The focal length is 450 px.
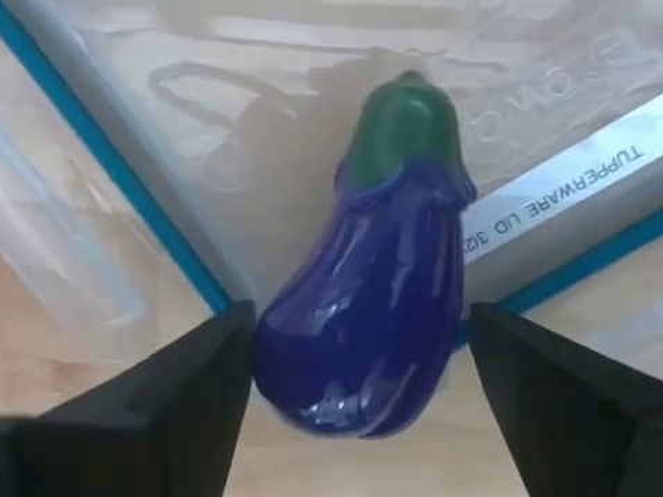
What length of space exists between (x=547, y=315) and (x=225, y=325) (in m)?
0.082

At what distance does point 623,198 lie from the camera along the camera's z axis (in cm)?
10.1

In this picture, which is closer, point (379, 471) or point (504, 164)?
point (504, 164)

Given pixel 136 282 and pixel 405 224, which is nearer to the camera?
pixel 405 224

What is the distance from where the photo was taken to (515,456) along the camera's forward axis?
0.279 ft

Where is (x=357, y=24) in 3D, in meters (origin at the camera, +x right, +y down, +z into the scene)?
(0.006, -0.050, 0.099)

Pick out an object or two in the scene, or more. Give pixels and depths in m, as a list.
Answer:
- flat blue-rimmed lid [609, 124]: 0.098 m
- blue-purple eggplant [368, 318]: 0.085 m

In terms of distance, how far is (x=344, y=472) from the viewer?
13.7 centimetres

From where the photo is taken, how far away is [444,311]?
8.7cm

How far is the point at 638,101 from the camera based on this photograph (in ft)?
0.315

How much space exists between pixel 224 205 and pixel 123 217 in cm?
2.9

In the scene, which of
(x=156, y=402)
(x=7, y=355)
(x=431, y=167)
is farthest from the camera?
(x=7, y=355)

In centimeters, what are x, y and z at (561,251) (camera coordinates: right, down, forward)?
(5.5, 0.1, 10.6)

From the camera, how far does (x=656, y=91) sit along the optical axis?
9.5 cm

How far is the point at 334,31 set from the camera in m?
0.100

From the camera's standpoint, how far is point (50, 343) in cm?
13.0

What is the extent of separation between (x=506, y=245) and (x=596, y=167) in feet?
0.085

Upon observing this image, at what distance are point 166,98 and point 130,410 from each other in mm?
87
